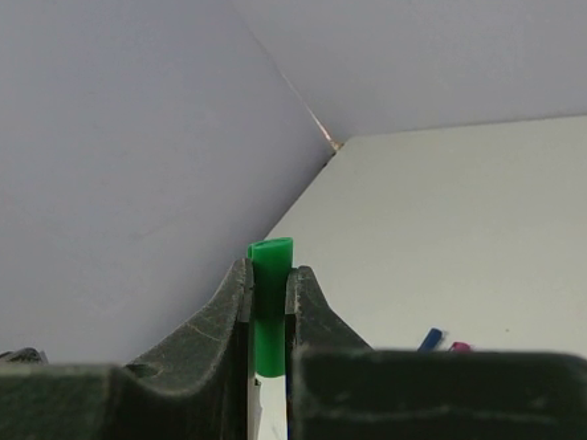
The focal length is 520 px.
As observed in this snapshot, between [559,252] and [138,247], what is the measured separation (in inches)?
22.72

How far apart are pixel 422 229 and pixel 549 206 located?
5.98 inches

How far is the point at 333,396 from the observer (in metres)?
0.033

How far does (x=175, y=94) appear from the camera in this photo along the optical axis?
0.816 meters

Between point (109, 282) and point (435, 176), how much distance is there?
0.496m

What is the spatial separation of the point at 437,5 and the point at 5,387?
0.696 meters

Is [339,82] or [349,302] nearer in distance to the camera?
[349,302]

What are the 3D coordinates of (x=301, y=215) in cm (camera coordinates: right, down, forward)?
(1.3, -0.8, 85.9)

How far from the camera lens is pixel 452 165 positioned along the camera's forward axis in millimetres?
716

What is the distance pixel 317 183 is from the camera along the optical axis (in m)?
0.908

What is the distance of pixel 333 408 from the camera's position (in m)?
0.032

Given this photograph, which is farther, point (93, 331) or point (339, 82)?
point (339, 82)

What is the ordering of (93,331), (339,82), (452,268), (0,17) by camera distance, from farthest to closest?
1. (339,82)
2. (93,331)
3. (0,17)
4. (452,268)

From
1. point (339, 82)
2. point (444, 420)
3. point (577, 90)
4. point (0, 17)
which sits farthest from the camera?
point (339, 82)

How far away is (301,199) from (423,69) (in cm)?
29.7

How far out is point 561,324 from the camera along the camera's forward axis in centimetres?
45.0

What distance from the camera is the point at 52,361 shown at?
736 mm

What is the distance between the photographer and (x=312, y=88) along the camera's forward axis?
3.013 ft

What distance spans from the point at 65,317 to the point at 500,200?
0.604 metres

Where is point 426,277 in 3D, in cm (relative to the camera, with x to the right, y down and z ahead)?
(14.9, 6.5, 58.7)

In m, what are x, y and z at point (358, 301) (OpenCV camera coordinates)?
(0.077, 0.097, 0.623)

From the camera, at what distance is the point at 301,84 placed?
93.0 cm

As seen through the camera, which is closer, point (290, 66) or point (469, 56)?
point (469, 56)
